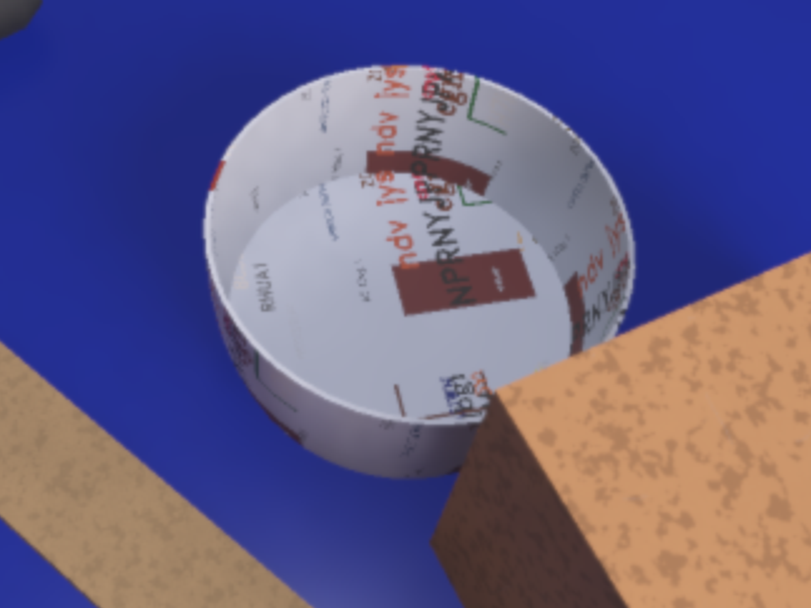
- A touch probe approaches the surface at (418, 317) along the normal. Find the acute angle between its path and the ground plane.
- About 90 degrees.
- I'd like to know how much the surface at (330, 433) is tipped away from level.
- About 85 degrees.
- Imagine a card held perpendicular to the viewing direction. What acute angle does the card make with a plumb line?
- About 59 degrees.
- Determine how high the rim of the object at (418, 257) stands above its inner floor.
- About 36 mm.
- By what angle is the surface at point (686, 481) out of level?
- About 0 degrees.
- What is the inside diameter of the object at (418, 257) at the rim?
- About 90 mm.
